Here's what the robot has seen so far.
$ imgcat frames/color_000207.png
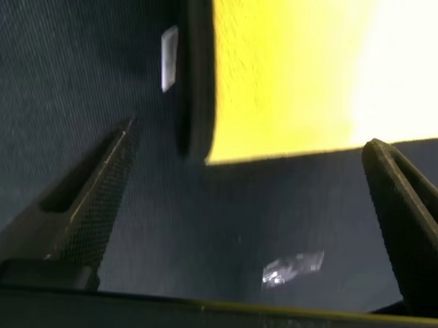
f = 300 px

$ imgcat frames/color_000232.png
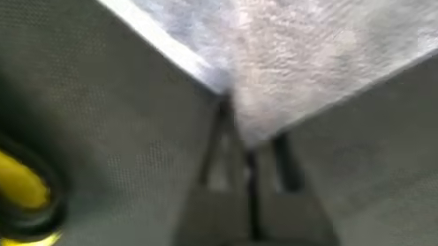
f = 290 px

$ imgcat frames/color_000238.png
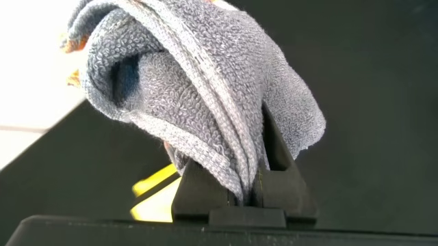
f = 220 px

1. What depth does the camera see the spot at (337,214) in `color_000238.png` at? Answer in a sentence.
It's about 321 millimetres away.
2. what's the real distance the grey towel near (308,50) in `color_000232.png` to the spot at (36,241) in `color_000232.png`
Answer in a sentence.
My estimate is 146 millimetres.
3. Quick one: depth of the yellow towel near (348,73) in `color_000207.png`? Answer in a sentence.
The camera is 141 millimetres from the yellow towel near (348,73) in `color_000207.png`.
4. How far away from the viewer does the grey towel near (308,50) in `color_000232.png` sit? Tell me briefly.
111 millimetres.
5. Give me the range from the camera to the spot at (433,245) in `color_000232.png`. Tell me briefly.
150 millimetres.
